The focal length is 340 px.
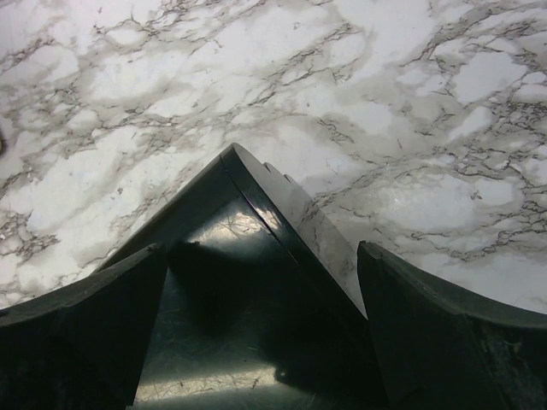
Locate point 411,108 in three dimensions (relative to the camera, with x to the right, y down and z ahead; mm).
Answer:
(125, -91, 308)

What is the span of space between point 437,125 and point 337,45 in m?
0.124

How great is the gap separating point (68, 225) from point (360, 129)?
35.3 centimetres

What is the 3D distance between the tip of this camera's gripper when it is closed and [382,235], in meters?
0.191

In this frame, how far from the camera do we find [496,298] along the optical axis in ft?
0.929

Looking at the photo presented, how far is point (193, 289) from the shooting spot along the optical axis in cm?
15.1

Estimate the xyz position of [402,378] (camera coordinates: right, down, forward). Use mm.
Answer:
(38, 52, 101)

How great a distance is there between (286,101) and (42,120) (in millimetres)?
317

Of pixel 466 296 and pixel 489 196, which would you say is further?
pixel 489 196

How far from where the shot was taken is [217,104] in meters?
0.358

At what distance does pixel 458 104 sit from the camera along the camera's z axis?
298 mm

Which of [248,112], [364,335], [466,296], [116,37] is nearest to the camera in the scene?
[466,296]

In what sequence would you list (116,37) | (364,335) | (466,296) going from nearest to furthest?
(466,296), (364,335), (116,37)

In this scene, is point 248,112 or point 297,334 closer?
point 297,334

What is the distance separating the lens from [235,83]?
354 millimetres

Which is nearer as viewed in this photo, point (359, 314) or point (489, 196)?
point (359, 314)

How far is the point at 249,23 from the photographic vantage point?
1.159 ft

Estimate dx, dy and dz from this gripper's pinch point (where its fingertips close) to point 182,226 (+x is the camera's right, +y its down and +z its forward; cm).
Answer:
(-3.8, -1.0, 0.7)

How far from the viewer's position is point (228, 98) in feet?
1.164

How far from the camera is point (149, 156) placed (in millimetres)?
376

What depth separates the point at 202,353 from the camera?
147 mm

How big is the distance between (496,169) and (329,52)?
0.618ft

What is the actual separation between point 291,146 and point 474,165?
16.7cm

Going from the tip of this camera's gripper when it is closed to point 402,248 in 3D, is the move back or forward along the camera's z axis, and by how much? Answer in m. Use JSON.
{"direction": "forward", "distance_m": 0.155}

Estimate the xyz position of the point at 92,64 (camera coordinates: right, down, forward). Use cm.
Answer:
(-22.3, -17.4, 40.3)

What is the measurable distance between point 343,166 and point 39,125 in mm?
381

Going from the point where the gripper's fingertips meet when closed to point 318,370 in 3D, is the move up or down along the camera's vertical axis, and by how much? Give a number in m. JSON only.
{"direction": "down", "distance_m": 0.046}
